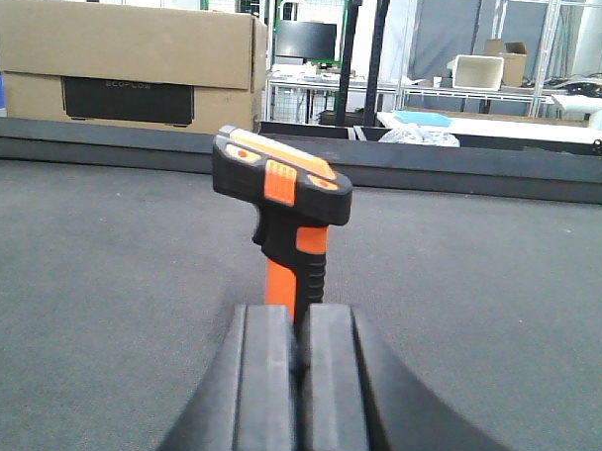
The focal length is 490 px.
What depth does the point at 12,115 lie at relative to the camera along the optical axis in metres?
0.936

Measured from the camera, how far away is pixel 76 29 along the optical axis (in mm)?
877

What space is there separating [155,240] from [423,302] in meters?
0.332

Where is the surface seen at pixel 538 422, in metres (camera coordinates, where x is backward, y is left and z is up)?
(-0.358, -0.168, -0.140)

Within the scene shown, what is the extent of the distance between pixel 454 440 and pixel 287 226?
0.895 ft

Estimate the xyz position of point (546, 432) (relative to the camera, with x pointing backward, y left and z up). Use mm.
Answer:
(-349, -169, -143)

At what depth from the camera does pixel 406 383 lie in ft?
0.286

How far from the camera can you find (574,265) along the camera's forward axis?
0.631 metres

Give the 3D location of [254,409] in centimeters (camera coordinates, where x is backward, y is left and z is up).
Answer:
(-8.2, 0.8, -3.0)

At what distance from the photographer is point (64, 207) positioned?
71.2cm

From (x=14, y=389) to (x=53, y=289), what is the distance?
0.497 feet

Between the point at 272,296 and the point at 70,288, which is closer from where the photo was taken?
the point at 272,296

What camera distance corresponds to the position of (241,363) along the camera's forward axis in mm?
93

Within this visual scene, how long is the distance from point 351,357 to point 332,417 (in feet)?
0.055

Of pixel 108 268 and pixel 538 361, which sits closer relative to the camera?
pixel 538 361

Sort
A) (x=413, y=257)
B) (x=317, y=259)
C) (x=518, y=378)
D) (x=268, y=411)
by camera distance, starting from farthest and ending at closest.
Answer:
(x=413, y=257)
(x=518, y=378)
(x=317, y=259)
(x=268, y=411)

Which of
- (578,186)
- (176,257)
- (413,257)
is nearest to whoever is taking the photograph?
(176,257)

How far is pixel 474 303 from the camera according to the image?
0.521 meters

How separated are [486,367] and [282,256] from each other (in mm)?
202

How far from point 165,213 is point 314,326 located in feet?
2.124

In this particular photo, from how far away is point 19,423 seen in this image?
0.320m

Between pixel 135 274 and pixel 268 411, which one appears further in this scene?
pixel 135 274

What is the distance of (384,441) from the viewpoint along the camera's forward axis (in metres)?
0.076
